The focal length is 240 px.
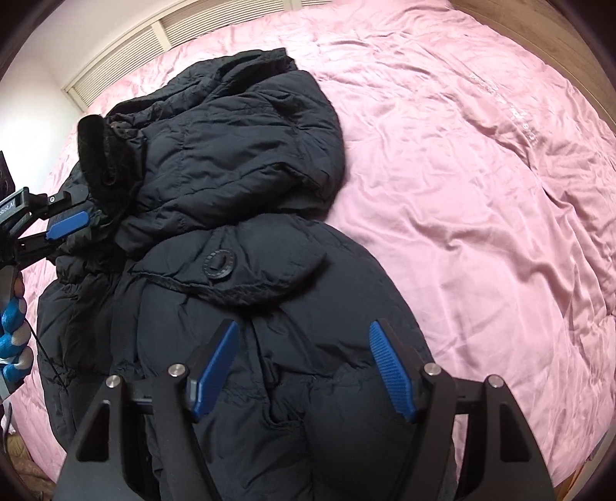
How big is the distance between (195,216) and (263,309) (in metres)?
0.11

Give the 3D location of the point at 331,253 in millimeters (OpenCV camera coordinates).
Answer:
(20, -3, 183)

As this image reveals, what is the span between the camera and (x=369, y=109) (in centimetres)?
31.2

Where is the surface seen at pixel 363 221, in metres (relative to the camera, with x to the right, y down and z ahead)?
(0.061, -0.039, 0.245)

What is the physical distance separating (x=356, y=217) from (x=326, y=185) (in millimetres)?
47

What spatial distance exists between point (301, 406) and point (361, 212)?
0.20 m

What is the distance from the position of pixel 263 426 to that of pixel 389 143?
13.86 inches

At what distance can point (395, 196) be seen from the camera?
0.25 metres

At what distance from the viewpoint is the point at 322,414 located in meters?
0.15

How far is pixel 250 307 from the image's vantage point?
0.640 ft

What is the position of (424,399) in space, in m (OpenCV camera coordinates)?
(0.038, 0.046, 0.060)

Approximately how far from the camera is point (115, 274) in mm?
250

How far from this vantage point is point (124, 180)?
0.663 feet

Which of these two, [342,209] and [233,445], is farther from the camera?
[342,209]

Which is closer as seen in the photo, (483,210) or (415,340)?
(415,340)

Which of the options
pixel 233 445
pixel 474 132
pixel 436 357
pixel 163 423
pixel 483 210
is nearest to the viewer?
pixel 163 423

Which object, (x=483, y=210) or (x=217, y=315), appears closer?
(x=217, y=315)

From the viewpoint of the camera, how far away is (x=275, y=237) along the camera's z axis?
178mm

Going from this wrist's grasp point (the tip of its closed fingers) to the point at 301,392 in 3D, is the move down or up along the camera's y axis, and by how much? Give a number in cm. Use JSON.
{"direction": "down", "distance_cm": 6.9}

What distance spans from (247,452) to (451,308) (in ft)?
0.73

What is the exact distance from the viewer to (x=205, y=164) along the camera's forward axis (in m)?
0.21

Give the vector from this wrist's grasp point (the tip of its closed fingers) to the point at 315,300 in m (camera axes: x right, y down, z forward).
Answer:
(0.005, -0.005, 0.042)

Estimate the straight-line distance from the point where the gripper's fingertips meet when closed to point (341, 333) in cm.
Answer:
4.1

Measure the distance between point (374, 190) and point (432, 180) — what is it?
81 mm

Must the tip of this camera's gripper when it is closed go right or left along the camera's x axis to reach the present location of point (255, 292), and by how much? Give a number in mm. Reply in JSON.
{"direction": "left", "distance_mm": 38}

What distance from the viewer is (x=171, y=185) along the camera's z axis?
0.21 meters

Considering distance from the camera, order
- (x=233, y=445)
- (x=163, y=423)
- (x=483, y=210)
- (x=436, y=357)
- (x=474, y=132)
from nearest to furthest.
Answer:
(x=163, y=423) < (x=233, y=445) < (x=436, y=357) < (x=483, y=210) < (x=474, y=132)
